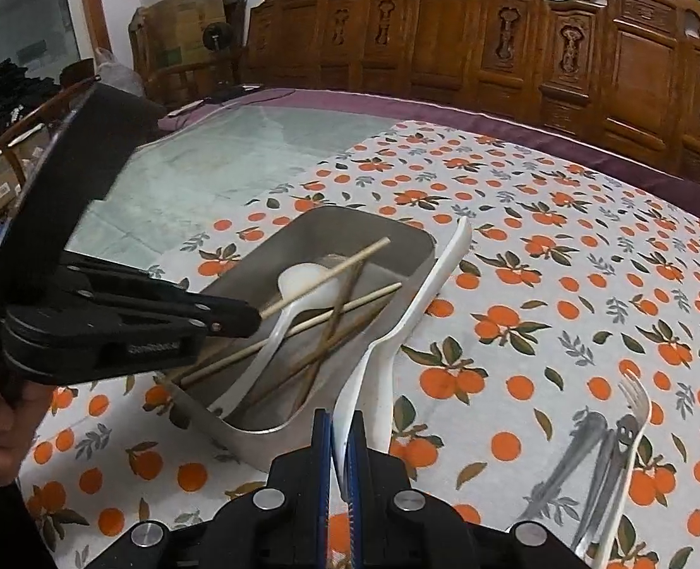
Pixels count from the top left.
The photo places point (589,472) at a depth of 19.1 centimeters.
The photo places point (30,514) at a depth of 17.2 centimeters.
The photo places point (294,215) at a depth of 44.4 centimeters.
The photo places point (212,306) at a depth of 19.6 centimeters.
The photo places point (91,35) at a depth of 146.4 centimeters.
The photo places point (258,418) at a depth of 24.1 centimeters.
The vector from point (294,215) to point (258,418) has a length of 26.3 centimeters.
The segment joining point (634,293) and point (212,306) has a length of 37.7 centimeters.
